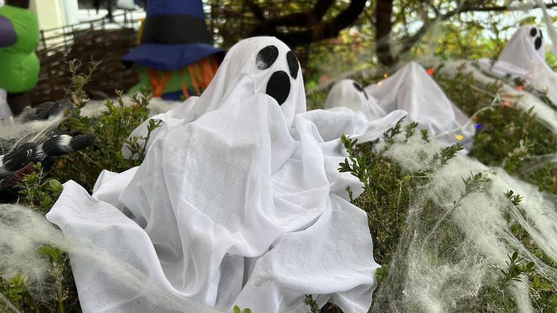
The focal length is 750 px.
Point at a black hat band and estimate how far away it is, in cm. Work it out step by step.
Position in the image: (175, 30)
Endpoints: (143, 29), (208, 31)
Span in the image = √((208 - 143)² + (31 - 29)²) = 65 px
Real span ≈ 27.0 cm
Distance = focal length × real span / span in the image = 750 × 27.0 / 65 = 311.5 cm
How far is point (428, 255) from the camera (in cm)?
198.7
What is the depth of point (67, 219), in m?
1.882
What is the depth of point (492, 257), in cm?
199.8
